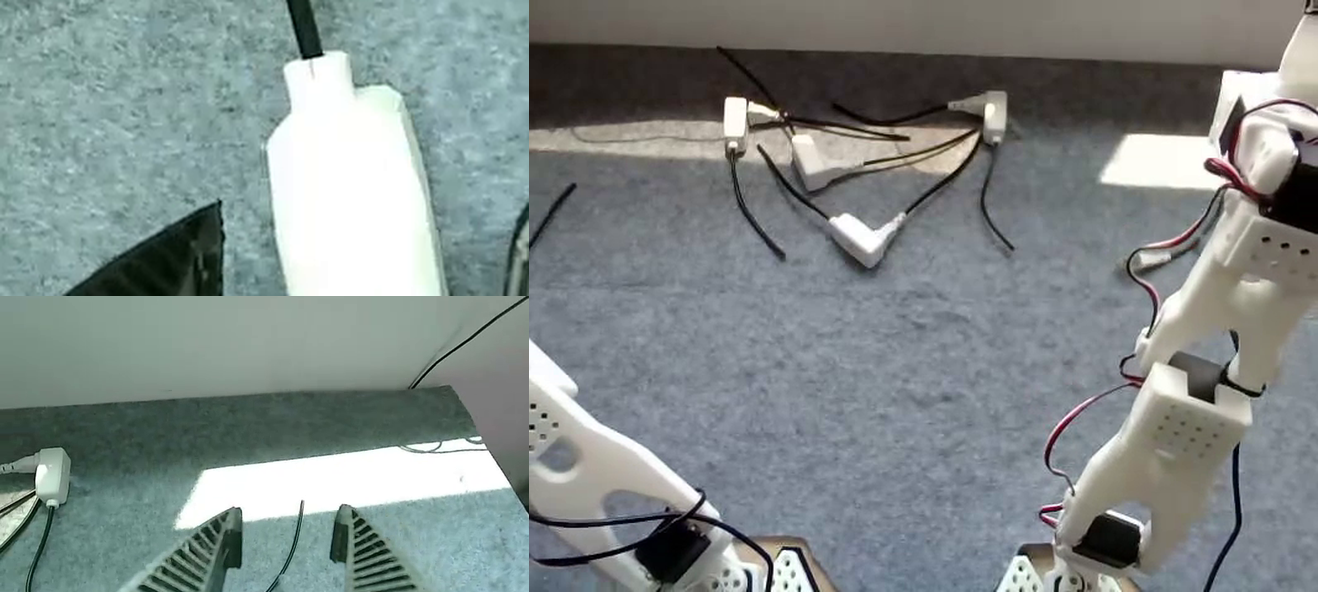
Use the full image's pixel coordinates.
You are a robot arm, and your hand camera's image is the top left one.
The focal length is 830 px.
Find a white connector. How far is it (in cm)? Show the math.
Pixel: (364, 268)
Endpoints: (283, 269), (437, 240)
Apparent size = sqrt((437 - 283)**2 + (269 - 240)**2) = 157 px
Real size ~ 2.3 cm
Distance from the camera = focal length * real size / apparent size = 830 * 2.3 / 157 = 12.2 cm
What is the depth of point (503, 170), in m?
0.13
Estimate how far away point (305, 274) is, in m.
0.12
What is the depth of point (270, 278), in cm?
14.9
